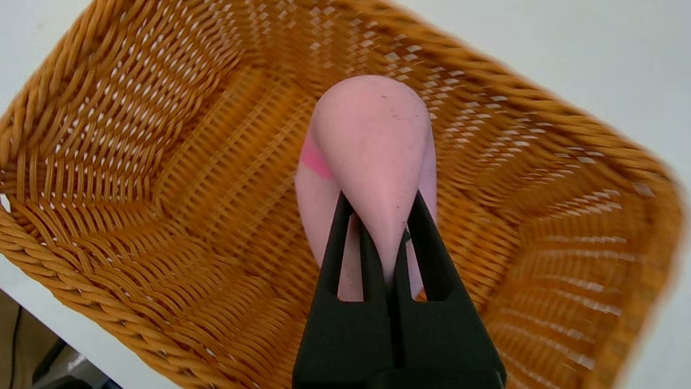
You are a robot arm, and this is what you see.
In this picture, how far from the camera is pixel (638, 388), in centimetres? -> around 22 cm
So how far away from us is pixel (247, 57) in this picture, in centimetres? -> around 26 cm
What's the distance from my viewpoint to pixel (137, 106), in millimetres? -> around 214 mm
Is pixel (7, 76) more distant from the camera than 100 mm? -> yes
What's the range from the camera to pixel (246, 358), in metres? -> around 0.17 m
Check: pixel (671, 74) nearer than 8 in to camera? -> no
